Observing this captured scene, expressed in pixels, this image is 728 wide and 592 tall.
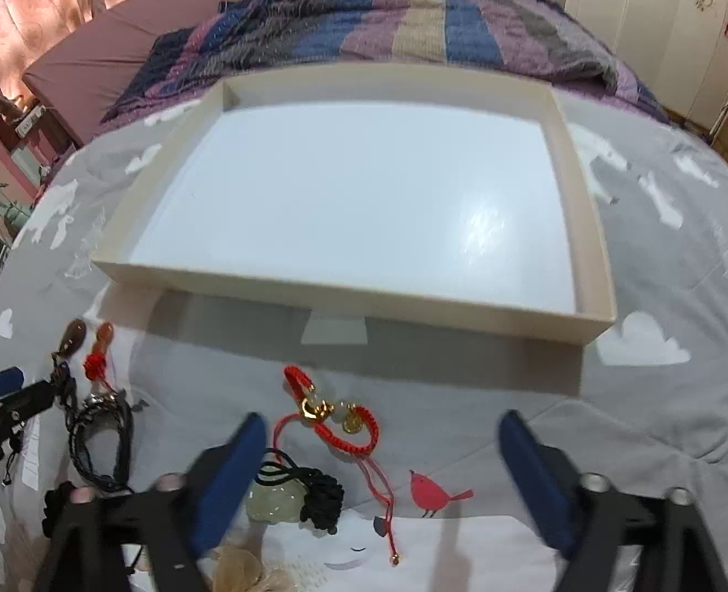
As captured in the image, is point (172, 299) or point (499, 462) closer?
point (499, 462)

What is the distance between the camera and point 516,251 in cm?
18.9

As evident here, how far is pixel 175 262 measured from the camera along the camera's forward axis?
0.706 ft

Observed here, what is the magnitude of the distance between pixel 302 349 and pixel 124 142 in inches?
15.75

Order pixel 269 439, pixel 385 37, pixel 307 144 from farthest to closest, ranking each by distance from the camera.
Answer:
pixel 385 37 > pixel 307 144 > pixel 269 439

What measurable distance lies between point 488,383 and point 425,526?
0.077m

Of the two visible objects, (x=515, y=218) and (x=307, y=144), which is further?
(x=307, y=144)

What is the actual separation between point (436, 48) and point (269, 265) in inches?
37.58

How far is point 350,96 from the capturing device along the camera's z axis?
0.281m

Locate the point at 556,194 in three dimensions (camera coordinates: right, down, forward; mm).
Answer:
(137, -76, 209)

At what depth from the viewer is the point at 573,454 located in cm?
13.3

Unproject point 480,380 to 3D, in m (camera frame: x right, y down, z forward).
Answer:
(0.058, 0.041, 0.158)

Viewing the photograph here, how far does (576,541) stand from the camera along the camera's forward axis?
0.157ft

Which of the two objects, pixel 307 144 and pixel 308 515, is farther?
pixel 307 144

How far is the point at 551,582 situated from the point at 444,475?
0.286 feet

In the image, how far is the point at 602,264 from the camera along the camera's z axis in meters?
0.147

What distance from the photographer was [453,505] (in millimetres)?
131

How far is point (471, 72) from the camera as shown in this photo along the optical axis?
245 mm

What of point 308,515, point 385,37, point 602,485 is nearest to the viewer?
point 602,485

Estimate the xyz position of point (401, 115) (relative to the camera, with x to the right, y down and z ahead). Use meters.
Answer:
(0.031, -0.156, 0.264)

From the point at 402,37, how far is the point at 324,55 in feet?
0.822

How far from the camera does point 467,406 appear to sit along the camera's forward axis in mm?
153

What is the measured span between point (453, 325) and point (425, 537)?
106 mm
